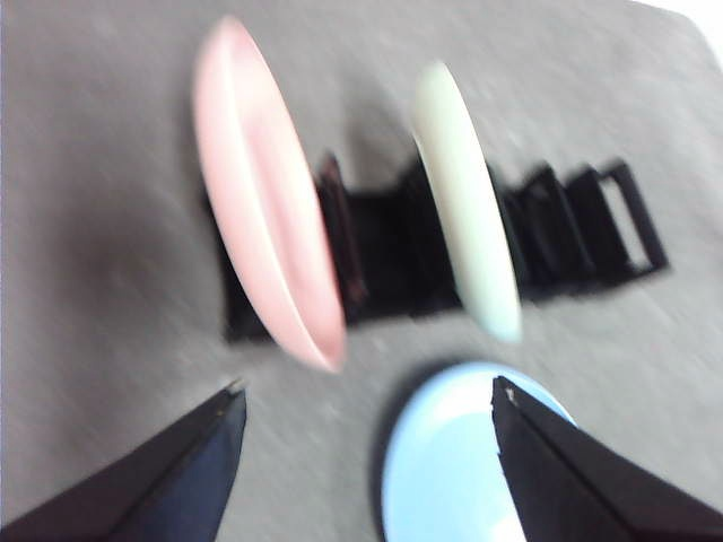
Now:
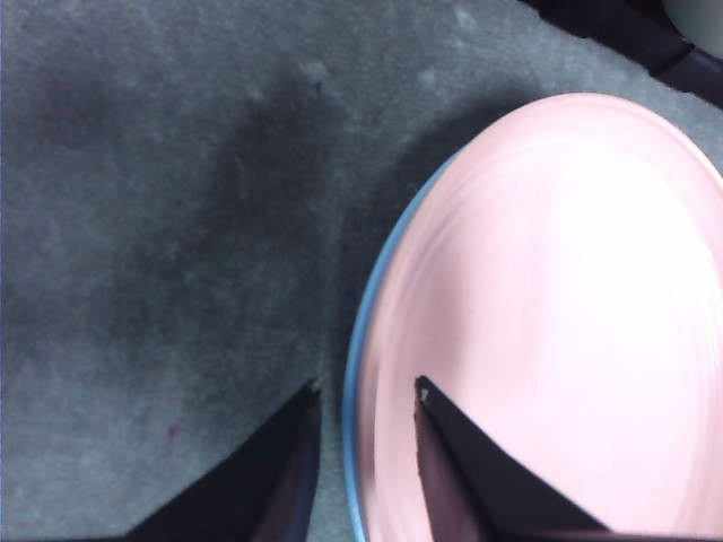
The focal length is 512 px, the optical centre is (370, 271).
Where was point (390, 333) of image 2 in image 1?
[398, 511]
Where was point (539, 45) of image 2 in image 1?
[415, 331]
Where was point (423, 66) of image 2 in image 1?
[368, 375]
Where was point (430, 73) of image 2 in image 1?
[373, 377]
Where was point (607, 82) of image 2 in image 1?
[453, 328]
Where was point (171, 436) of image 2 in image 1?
out of view
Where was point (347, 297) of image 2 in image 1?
[374, 500]
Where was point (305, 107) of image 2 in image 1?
[329, 425]
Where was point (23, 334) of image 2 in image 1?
out of view
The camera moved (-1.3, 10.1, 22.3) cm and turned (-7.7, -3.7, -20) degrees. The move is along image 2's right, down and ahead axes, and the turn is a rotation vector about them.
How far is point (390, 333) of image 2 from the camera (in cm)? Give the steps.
Match in image 1: (398, 511)
Lens distortion: small
With the camera's turn undone = (398, 511) rotated by (7.7, 3.7, 20) degrees = (360, 434)
Shift in y = 434 - 333 = 101 px
Pixels from centre = 434 - 271 = 163 px
Depth = (focal length * move down - pixels from centre * move ahead) / shift = (512 * 10.1 - 163 * 22.3) / 101 = (5171.2 - 3634.9) / 101 = 1536.3 / 101 = 15.2 cm
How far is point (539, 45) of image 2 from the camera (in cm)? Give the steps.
Match in image 1: (415, 331)
Lens distortion: small
With the camera's turn undone = (415, 331) rotated by (7.7, 3.7, 20) degrees = (436, 281)
Shift in y = 281 - 45 = 236 px
Pixels from centre = 281 - 271 = 10 px
Depth = (focal length * move down - pixels from centre * move ahead) / shift = (512 * 10.1 - 10 * 22.3) / 236 = (5171.2 - 223) / 236 = 4948.2 / 236 = 21.0 cm
